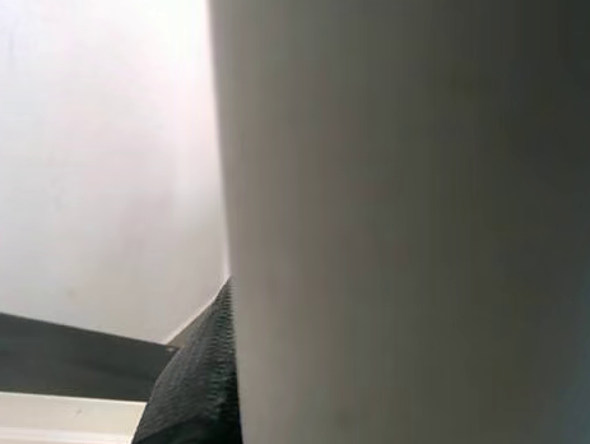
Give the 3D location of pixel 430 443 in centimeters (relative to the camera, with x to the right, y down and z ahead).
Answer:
(1.5, 2.5, 5.9)

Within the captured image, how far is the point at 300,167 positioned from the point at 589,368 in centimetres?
4.0

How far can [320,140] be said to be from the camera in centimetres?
6.1

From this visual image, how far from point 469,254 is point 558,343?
0.01 meters

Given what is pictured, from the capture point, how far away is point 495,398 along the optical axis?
57 millimetres

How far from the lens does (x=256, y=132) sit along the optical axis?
0.07 m

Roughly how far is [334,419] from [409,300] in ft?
0.06

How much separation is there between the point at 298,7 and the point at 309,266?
32 mm

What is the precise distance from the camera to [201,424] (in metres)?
0.06

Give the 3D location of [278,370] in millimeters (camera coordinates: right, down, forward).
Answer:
(-2, 18, 64)

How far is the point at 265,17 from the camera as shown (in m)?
0.07

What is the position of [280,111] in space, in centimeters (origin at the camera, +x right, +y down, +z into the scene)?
(-0.2, -1.4, 6.5)

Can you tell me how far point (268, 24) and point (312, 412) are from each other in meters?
0.05

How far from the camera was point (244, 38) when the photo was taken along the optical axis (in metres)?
0.07

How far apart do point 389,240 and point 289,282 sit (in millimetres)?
14

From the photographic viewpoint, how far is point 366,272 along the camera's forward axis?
58mm

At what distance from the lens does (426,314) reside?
0.186ft

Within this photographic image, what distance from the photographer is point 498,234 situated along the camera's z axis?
54 millimetres
